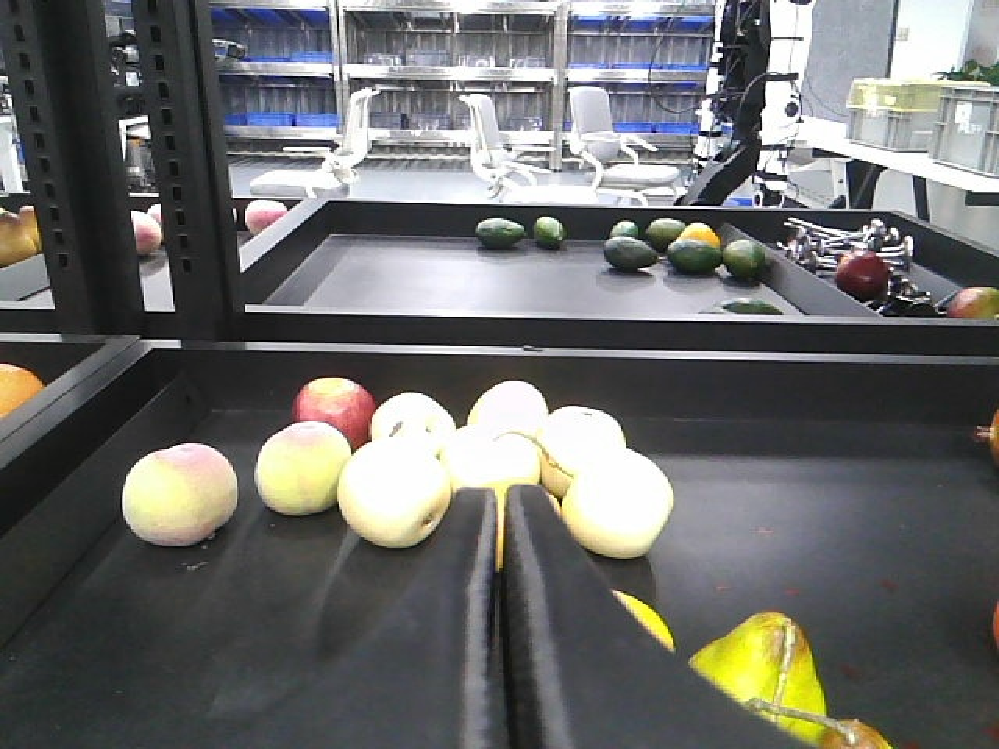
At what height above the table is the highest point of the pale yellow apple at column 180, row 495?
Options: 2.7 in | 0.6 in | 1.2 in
2.7 in
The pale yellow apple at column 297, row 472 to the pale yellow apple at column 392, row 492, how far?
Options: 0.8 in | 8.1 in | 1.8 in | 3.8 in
3.8 in
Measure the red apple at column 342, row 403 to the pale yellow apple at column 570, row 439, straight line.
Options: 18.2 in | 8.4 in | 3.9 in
8.4 in
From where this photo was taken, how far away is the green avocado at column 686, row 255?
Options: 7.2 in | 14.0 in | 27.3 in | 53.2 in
53.2 in
